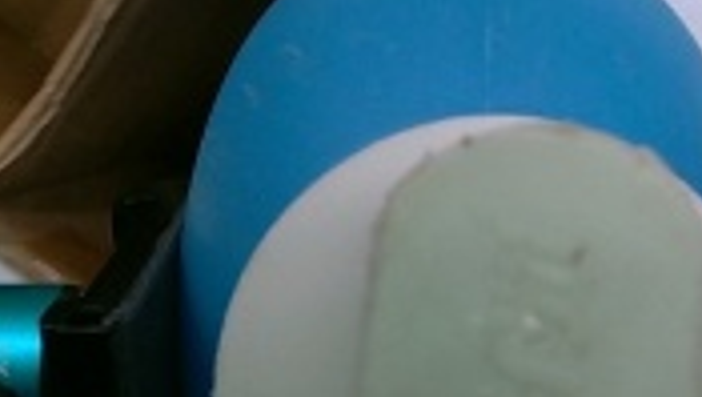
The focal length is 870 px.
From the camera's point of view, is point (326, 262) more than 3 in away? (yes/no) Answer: No
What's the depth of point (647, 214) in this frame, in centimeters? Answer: Around 6.1 cm
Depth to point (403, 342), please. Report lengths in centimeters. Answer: Around 6.2 cm
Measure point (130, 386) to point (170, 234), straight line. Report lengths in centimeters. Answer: Around 2.1 cm
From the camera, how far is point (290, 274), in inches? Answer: Around 2.6 in
